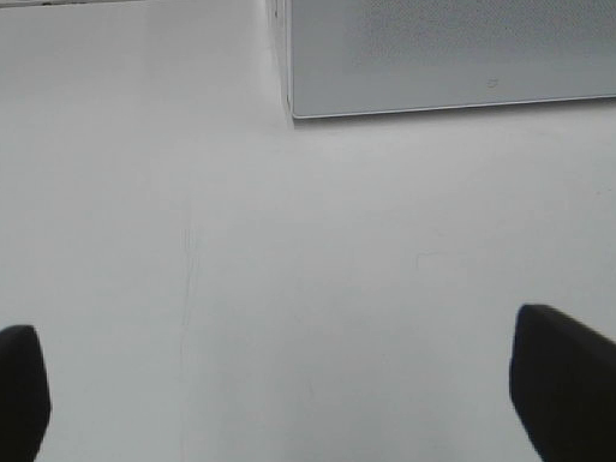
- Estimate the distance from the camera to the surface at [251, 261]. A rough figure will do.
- about 45 centimeters
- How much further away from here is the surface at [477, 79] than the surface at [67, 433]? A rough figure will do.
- about 15 centimeters
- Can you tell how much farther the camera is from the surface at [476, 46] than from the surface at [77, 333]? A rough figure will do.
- about 8 centimeters
